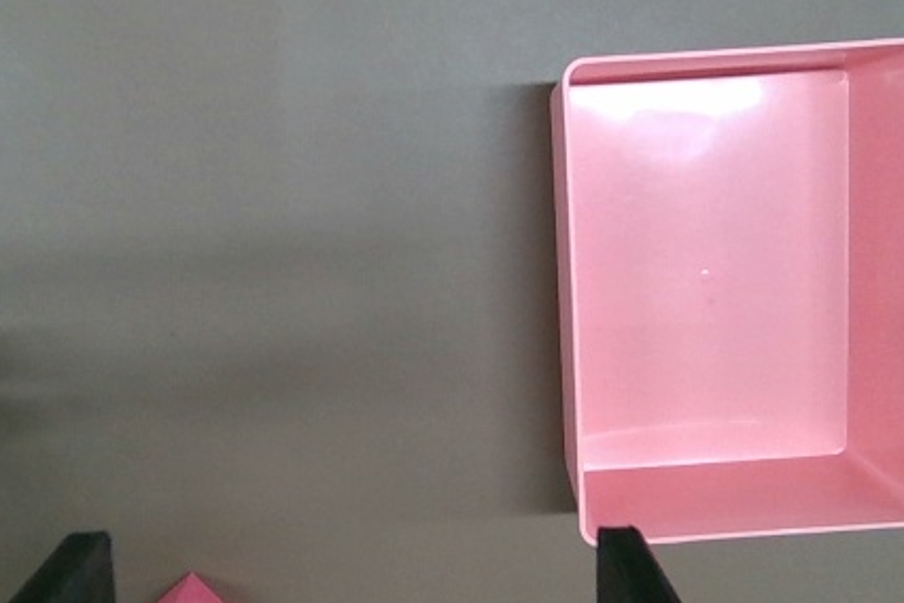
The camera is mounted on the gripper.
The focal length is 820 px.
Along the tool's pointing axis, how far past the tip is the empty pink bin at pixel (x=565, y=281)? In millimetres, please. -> Approximately 421mm.
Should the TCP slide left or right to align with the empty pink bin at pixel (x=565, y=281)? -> Right.
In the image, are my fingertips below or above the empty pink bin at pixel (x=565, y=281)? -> Below.
